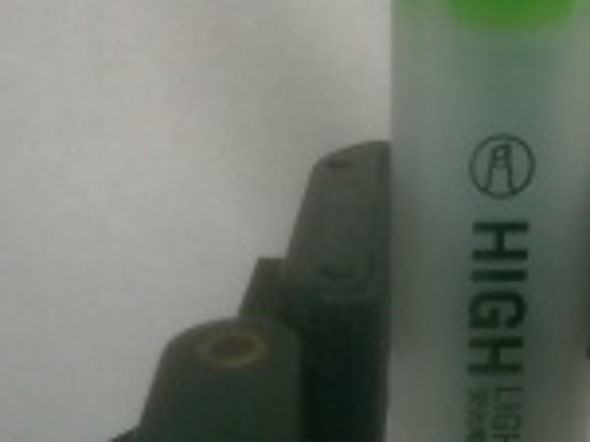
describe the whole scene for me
A pale, translucent tube with dark printing and a green part at the top stands upright on the right. Dark grey parts, one with a brassy ring on top, sit to its left. The background is a plain light grey and the image is rather blurry.
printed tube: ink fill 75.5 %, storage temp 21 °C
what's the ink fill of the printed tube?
The ink fill is 75.5 %.
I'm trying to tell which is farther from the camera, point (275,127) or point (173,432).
point (275,127)
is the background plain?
Yes, it's a plain light grey.
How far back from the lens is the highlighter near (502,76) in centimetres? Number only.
8.0
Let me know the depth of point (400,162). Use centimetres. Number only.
8.8
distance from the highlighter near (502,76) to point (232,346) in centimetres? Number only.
3.6
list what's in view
A marker-like tube with printed text and some dark hardware next to it, against a pale background.
